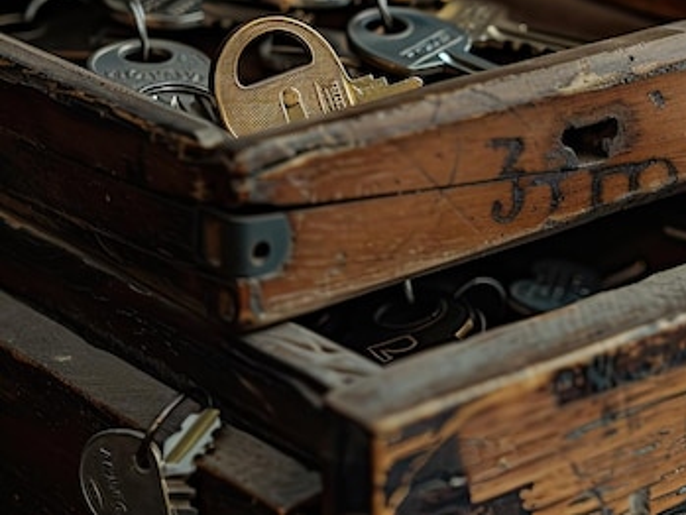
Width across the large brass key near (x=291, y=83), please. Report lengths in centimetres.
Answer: approx. 2.5 centimetres
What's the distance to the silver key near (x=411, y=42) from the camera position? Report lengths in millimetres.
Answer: approx. 836 millimetres
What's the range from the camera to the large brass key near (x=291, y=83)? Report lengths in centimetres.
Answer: approx. 78.2 centimetres
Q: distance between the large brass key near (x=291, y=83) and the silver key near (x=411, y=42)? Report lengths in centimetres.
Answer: approx. 6.1 centimetres
